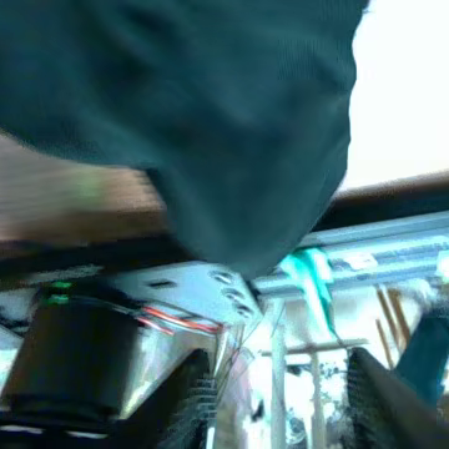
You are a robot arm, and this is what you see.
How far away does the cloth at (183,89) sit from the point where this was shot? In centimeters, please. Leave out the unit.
15.9
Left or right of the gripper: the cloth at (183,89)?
left
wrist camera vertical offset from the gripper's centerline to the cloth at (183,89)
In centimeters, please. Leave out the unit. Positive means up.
5.0
